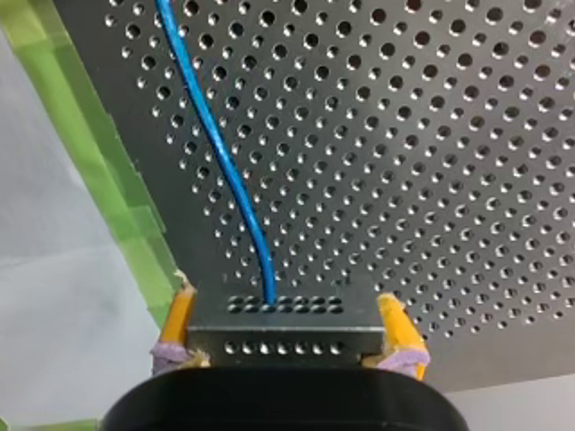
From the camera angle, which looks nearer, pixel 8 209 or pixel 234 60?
pixel 234 60

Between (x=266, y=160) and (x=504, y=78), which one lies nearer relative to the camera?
(x=504, y=78)

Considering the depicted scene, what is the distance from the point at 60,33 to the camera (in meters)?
0.334

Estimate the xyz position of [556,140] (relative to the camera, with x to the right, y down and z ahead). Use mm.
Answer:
(166, -46, 339)

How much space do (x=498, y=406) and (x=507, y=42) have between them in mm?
314

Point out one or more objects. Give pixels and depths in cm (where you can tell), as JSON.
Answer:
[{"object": "green tape", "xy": [97, 169], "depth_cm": 38.4}, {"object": "dark connector", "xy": [283, 316]}, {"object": "perforated table", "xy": [469, 135], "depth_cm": 34.3}]

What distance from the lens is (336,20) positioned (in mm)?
315

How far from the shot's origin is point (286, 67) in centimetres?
33.2

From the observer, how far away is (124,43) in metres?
0.334

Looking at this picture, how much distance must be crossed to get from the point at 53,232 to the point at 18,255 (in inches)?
1.87

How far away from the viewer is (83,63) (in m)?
0.344

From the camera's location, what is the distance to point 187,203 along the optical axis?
391 millimetres

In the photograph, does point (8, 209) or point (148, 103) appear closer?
point (148, 103)

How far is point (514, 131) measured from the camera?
0.338 meters

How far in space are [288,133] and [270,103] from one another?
0.077 ft

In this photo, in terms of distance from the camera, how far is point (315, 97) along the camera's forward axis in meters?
0.340

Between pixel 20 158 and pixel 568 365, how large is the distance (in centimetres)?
45.1

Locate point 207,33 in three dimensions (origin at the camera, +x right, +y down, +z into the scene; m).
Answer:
(-0.048, -0.108, 0.325)
